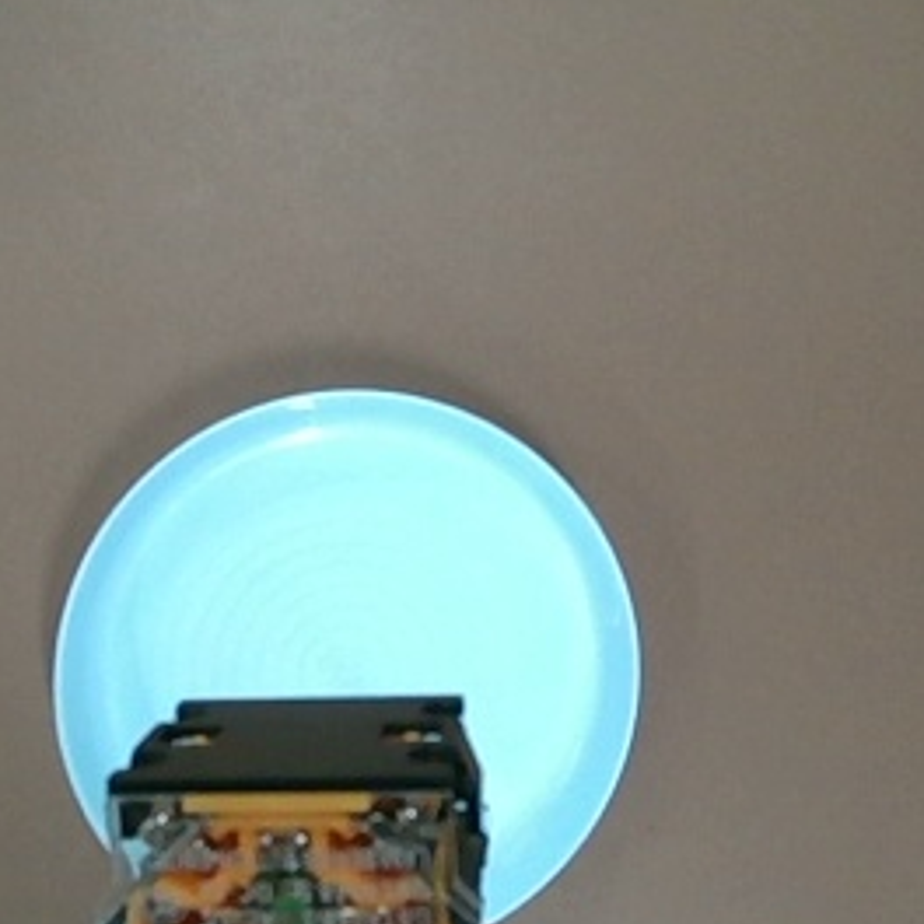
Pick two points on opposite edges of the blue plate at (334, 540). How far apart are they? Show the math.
Actual size ≈ 18.2 cm
Opposite edges: (78, 576), (635, 700)
Apparent size = √((635 - 78)² + (700 - 576)²) = 571 px
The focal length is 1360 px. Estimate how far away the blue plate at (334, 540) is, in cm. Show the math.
Depth = focal length · actual size / apparent size = 1360 · 18.2 / 571 = 43.3 cm
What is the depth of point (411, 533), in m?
0.437
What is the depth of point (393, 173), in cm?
42.4
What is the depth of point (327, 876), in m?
0.132
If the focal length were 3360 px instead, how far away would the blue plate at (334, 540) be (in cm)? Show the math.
Depth = focal length · actual size / apparent size = 3360 · 18.2 / 571 = 107.1 cm
